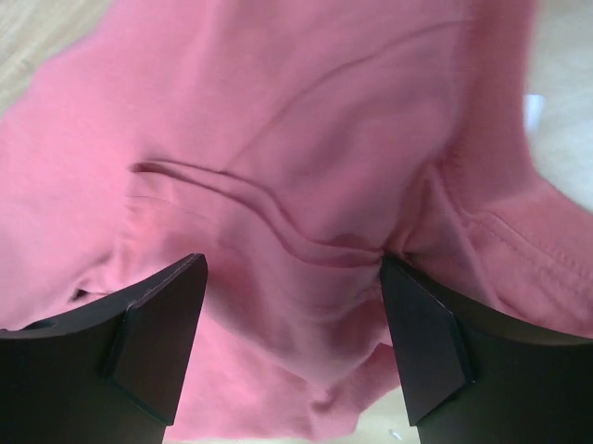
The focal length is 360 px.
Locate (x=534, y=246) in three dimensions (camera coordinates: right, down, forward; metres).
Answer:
(0.083, 0.009, 0.126)

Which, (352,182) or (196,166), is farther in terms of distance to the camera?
(196,166)

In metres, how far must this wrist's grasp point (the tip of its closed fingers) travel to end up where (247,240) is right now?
0.024

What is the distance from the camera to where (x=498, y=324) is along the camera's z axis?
79 millimetres

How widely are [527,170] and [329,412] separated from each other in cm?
13.6

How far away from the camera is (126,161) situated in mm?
185

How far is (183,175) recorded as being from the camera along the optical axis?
0.557 ft

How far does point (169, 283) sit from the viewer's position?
0.109 meters

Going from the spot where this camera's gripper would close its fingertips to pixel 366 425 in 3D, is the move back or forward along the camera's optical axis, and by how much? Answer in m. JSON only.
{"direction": "forward", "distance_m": 0.040}

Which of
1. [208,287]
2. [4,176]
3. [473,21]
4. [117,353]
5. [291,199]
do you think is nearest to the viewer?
[117,353]

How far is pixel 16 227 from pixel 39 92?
0.102 m

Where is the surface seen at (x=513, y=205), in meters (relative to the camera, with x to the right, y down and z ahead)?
(0.075, -0.006, 0.125)

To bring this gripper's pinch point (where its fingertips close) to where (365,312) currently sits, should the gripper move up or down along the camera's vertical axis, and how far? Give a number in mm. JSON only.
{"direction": "down", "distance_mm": 19}

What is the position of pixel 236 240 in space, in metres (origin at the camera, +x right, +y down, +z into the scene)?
(-0.027, 0.009, 0.163)

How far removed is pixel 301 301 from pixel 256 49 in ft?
0.336

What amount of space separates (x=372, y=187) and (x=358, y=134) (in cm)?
2.0

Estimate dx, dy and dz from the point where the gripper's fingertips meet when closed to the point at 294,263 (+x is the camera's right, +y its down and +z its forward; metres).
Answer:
(0.001, -0.001, -0.002)

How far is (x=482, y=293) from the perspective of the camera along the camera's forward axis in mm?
128

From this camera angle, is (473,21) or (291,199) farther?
(291,199)

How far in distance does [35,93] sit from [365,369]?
22.5cm

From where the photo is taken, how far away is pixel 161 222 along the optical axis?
18.4 centimetres

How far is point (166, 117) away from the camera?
0.546 feet

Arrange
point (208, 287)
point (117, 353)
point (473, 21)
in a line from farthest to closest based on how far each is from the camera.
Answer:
point (208, 287)
point (473, 21)
point (117, 353)

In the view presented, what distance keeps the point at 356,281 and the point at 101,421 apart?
3.74 inches

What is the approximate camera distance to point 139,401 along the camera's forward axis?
0.090m

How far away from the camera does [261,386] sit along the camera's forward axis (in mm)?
185

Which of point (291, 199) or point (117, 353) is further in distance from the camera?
point (291, 199)
